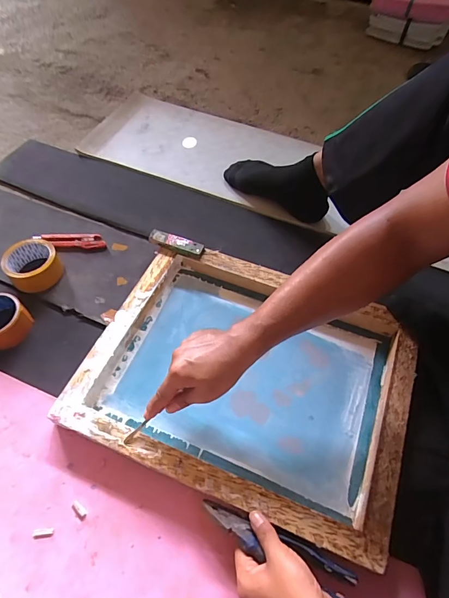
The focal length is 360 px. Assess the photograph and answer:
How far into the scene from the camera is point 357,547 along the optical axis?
433 millimetres

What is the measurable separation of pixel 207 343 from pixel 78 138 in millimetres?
733

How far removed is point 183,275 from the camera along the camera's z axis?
2.243ft

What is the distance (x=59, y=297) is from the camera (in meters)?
0.657

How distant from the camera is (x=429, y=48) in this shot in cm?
112.8

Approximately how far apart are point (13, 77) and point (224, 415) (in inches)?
44.75

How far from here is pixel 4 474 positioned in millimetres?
505

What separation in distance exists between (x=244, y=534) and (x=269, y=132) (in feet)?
2.793

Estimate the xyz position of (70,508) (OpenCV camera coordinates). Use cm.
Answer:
(-20.7, 28.1, 48.5)

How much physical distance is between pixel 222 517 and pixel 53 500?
23.2 centimetres

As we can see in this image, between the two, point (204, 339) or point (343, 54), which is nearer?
point (204, 339)

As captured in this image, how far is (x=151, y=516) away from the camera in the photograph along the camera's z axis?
1.588ft

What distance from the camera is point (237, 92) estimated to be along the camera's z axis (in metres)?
0.988

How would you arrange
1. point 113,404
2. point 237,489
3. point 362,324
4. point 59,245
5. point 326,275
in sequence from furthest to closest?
point 59,245, point 362,324, point 113,404, point 237,489, point 326,275

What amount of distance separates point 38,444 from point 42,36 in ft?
4.213

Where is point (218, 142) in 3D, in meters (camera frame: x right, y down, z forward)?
(-0.015, -0.381, 0.883)

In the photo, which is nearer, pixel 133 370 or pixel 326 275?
pixel 326 275

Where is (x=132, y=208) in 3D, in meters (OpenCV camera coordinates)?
(-0.201, -0.198, 0.791)

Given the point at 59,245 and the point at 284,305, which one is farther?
the point at 59,245

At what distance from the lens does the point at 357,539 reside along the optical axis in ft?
1.436

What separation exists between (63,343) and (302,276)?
427 mm

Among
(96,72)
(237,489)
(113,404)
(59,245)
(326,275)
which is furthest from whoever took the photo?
(96,72)

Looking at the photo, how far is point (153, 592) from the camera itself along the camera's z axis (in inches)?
17.27
